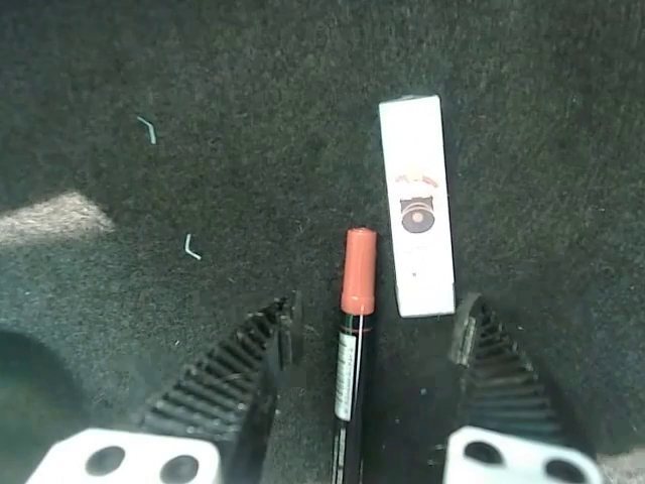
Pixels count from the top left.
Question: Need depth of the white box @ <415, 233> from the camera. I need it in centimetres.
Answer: Around 15.0 cm.

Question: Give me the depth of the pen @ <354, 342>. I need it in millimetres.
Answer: The pen @ <354, 342> sits about 147 mm away.

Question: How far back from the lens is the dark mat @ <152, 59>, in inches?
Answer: That's 5.9 in.

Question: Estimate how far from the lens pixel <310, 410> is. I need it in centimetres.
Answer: Maybe 16.1 cm.

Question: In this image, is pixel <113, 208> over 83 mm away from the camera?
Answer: Yes.

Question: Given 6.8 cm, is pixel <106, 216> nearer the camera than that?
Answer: No.

